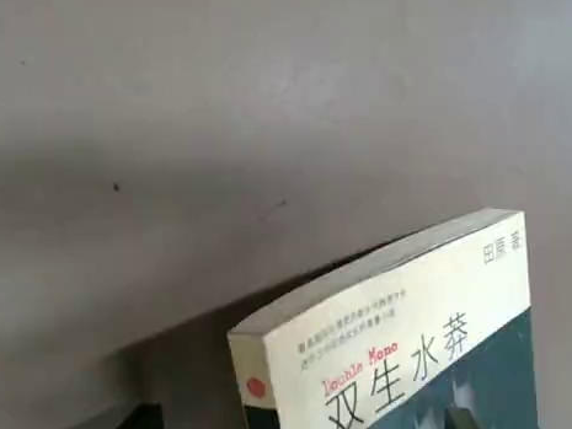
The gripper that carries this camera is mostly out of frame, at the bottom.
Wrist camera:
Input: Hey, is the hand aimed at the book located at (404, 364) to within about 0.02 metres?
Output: No
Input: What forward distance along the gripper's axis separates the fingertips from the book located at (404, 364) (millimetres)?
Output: 19 millimetres
